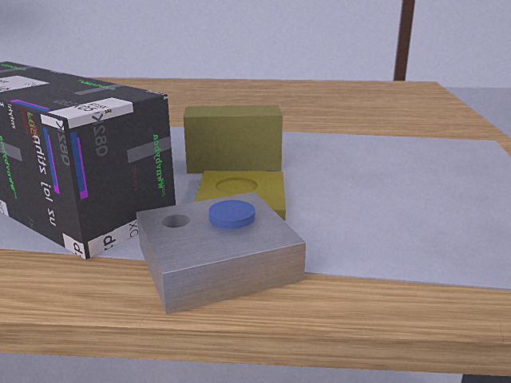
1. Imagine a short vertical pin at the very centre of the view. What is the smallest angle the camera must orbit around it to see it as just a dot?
about 66 deg
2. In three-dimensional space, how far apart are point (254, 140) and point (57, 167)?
about 21.5 cm
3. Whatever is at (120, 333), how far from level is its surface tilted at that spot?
about 90 deg
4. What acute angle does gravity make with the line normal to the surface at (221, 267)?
about 90 deg
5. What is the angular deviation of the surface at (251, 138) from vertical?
about 0 deg
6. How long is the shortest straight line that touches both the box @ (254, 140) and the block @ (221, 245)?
about 11.6 cm
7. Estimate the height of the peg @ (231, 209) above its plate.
about 0.6 cm
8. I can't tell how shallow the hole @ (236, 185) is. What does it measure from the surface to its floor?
about 0.3 cm
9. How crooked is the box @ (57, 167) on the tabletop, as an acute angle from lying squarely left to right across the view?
about 38 deg
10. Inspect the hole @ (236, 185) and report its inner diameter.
about 4.0 cm
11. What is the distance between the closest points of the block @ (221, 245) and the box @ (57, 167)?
about 1.6 cm
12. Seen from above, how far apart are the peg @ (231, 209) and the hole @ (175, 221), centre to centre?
about 4.1 cm
